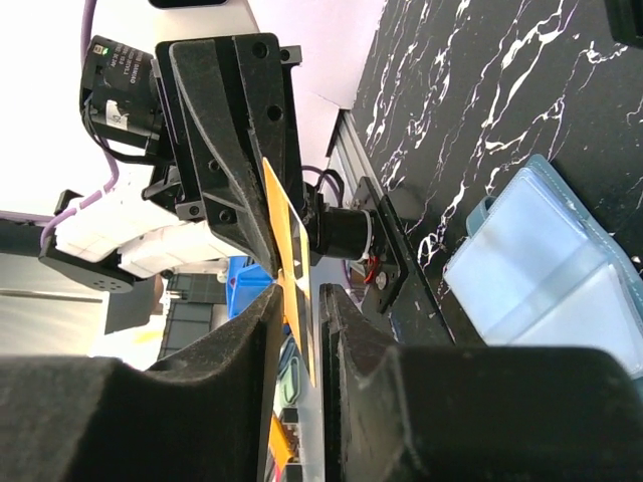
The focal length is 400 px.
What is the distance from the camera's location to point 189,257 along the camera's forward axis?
469 millimetres

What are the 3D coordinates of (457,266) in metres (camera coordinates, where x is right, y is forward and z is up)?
(0.094, 0.273, -0.015)

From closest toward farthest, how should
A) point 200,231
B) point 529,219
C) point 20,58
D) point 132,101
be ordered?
point 529,219, point 132,101, point 200,231, point 20,58

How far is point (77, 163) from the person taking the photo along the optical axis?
67.6cm

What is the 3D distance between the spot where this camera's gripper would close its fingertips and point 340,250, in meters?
0.311

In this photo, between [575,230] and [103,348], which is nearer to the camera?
[575,230]

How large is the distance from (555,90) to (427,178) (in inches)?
5.90

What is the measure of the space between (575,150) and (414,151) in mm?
204

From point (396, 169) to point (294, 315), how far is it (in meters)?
0.327

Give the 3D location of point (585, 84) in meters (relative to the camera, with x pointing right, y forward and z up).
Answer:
(0.146, 0.217, 0.089)

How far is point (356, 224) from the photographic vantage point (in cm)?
45.9

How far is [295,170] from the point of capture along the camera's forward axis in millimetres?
216

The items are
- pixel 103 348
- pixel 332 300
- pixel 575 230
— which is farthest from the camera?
pixel 103 348

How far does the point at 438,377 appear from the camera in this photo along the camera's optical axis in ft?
0.108

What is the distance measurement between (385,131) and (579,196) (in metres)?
0.315

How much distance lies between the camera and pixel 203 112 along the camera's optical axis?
0.188 meters

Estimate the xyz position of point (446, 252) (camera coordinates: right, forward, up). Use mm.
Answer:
(104, 330, -6)

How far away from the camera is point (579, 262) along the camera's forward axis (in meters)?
0.197

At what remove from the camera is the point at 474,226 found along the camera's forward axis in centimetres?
26.2

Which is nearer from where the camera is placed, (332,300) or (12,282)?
(332,300)

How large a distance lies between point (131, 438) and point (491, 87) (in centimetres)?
33.2

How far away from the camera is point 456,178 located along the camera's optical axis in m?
0.330

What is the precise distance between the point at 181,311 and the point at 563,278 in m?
2.746

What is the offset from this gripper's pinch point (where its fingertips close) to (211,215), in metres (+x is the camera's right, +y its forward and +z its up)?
(-0.055, 0.076, 0.033)

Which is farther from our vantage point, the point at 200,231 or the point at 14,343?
the point at 14,343

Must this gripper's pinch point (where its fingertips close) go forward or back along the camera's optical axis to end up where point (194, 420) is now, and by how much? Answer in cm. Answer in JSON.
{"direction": "back", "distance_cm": 10.5}

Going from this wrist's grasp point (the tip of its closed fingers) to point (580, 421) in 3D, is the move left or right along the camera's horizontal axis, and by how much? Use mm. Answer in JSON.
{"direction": "right", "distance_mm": 29}
